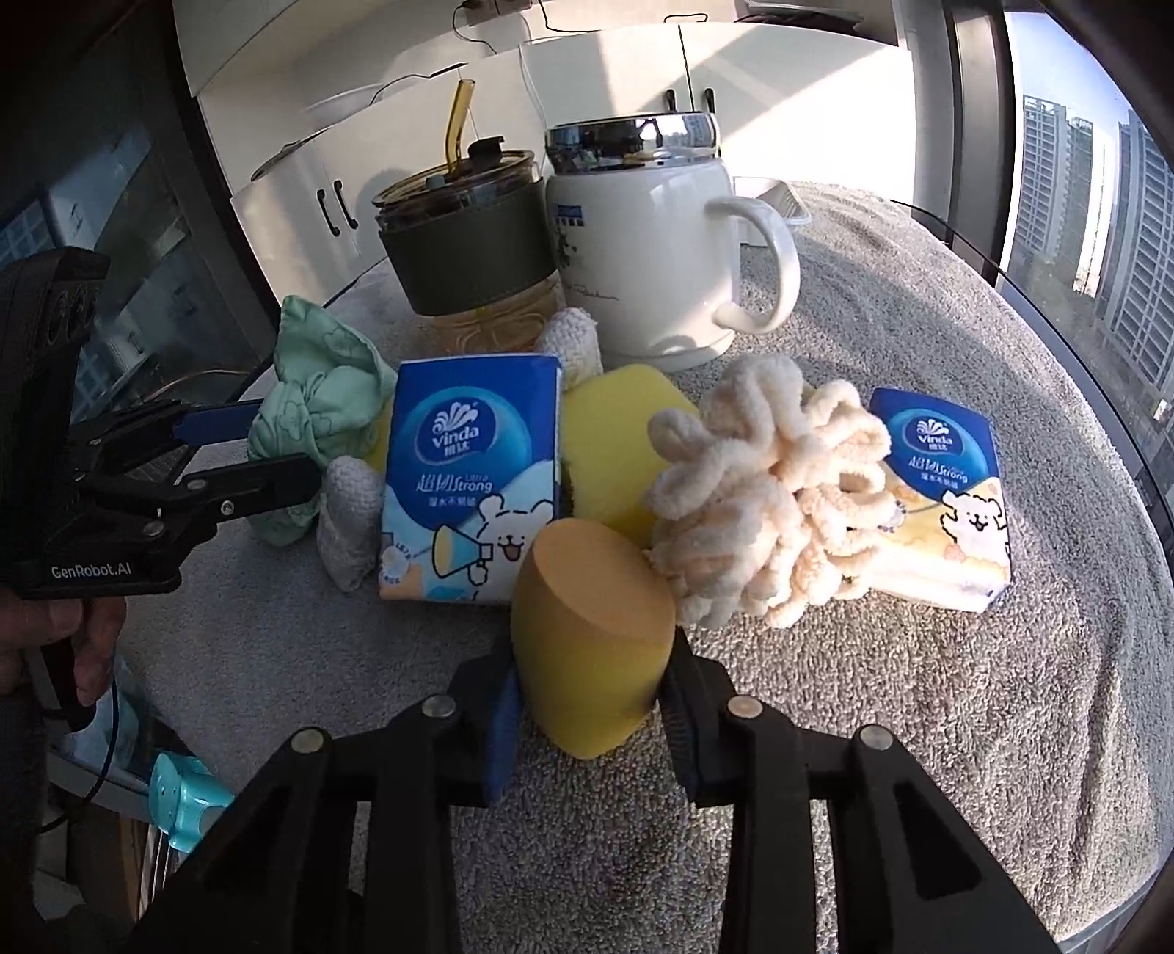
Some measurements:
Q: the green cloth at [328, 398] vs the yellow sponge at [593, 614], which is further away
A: The green cloth.
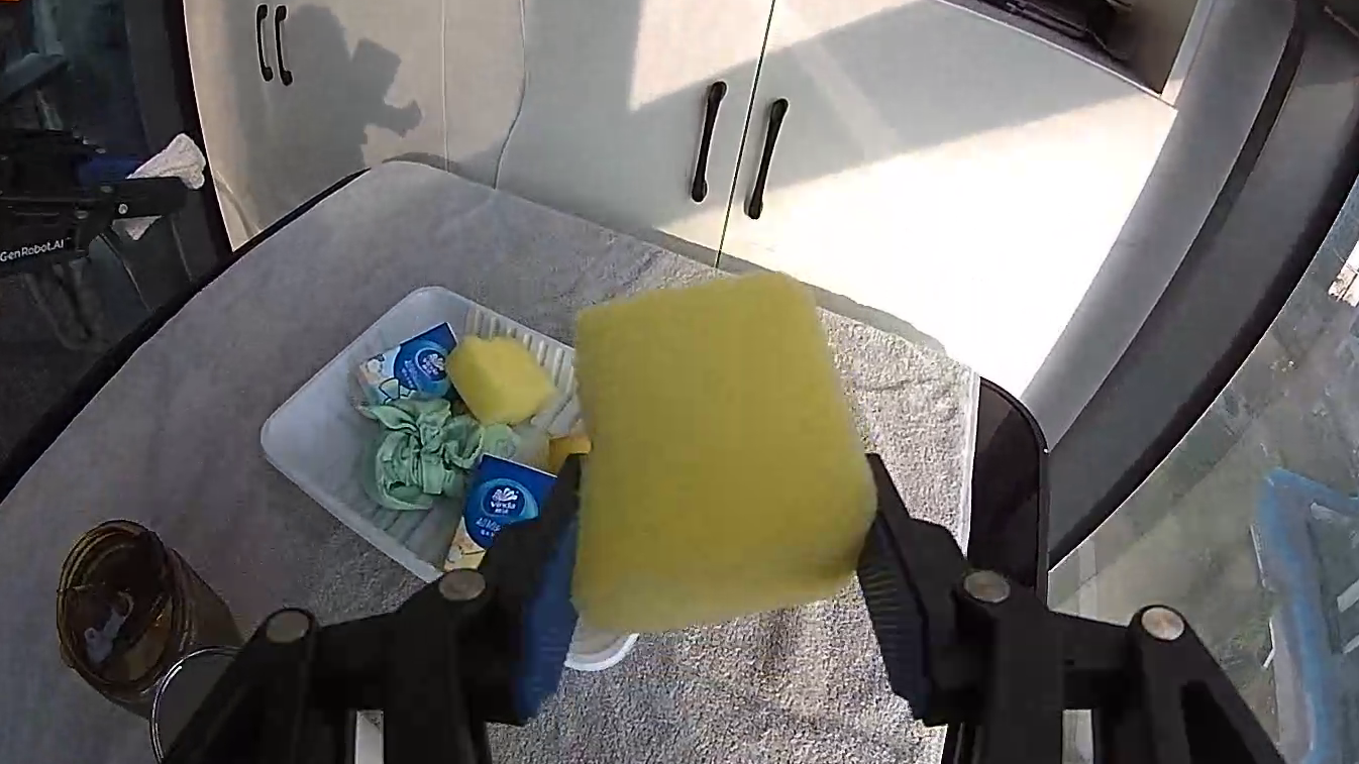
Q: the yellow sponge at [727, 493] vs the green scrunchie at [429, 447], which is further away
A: The green scrunchie.
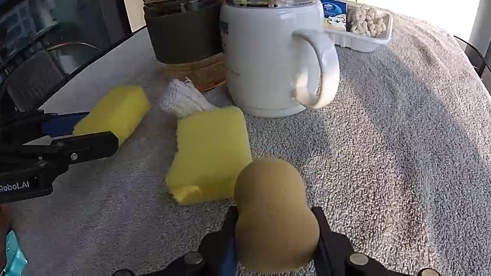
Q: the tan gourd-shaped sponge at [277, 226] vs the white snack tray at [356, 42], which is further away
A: The white snack tray.
